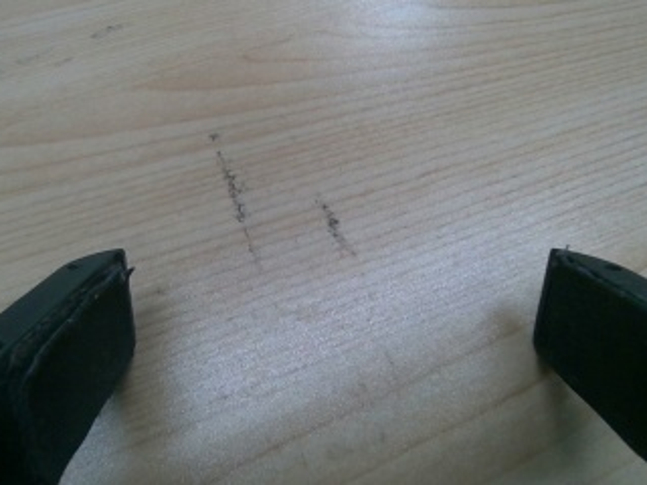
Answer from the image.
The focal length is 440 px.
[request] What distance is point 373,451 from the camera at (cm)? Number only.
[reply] 9.0
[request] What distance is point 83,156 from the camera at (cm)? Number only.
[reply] 11.8
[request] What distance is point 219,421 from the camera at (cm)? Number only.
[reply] 9.1
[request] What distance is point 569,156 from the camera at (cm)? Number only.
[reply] 12.6
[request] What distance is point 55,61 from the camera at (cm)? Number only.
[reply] 13.2
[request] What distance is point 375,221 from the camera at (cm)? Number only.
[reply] 11.4
